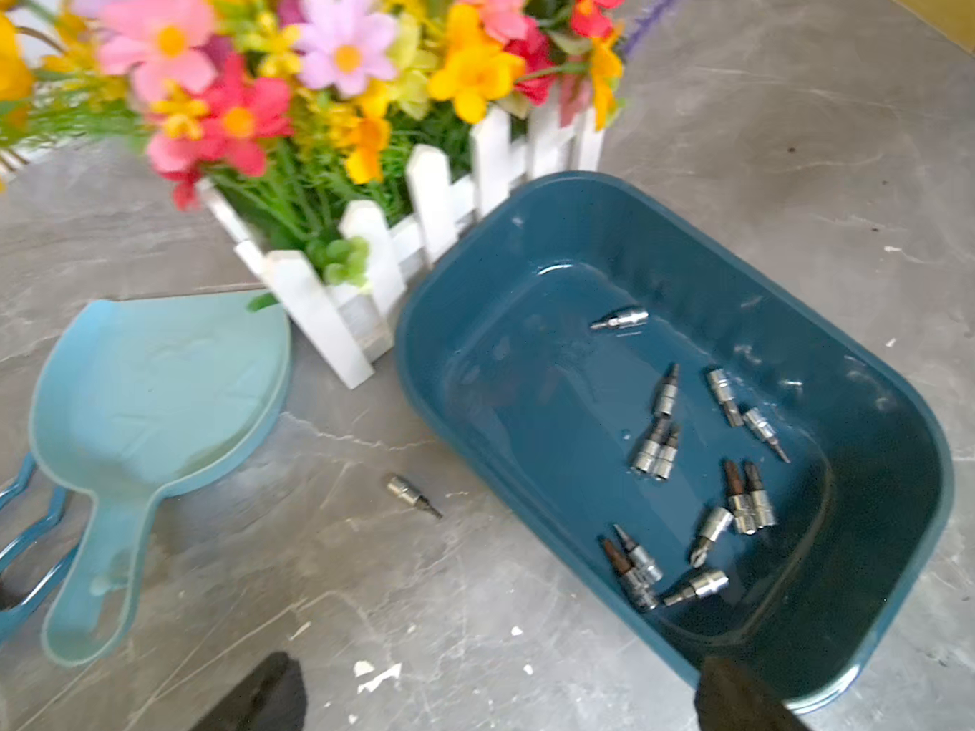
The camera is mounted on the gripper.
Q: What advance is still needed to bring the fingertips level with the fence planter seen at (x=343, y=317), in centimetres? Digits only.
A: 17.9
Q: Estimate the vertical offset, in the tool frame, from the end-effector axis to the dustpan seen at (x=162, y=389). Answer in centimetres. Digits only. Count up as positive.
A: -3.6
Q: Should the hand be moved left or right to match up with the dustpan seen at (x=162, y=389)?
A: left
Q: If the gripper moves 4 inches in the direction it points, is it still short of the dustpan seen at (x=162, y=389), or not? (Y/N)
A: Y
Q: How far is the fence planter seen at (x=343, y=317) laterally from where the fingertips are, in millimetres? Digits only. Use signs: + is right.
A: -77
